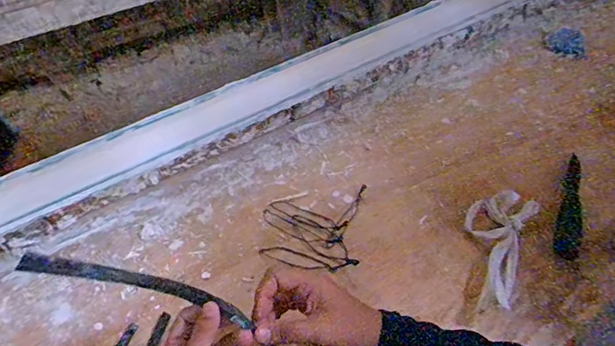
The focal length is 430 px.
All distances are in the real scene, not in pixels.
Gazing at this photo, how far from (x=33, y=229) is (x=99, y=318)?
0.17 meters

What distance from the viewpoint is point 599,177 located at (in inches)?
24.87

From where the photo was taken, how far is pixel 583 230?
532 millimetres

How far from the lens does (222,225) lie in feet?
1.92

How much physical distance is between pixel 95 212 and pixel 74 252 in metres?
0.06

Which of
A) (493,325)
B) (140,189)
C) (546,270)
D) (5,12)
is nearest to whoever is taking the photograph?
(493,325)

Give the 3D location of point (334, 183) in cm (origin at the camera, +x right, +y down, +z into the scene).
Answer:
(3.9, 1.6, 62.1)

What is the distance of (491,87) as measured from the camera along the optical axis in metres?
0.79

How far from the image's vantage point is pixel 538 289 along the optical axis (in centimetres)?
49.1

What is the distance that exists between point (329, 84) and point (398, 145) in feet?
0.51

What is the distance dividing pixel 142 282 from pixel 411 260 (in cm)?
31.8

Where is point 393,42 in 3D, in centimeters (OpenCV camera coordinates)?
(16.3, -24.6, 80.3)

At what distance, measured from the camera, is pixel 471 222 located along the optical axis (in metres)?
0.56

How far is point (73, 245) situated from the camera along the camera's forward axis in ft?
1.89

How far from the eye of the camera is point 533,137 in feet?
2.23

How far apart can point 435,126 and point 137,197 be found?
48.7cm

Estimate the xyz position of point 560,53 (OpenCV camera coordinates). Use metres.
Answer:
(0.508, -0.240, 0.858)

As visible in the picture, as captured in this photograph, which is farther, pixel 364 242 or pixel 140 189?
pixel 140 189

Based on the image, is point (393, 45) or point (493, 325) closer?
point (493, 325)

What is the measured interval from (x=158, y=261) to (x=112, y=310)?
7.8 centimetres

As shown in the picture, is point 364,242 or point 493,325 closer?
point 493,325

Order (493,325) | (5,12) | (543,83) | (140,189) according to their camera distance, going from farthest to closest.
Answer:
(5,12) → (543,83) → (140,189) → (493,325)

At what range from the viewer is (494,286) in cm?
48.9
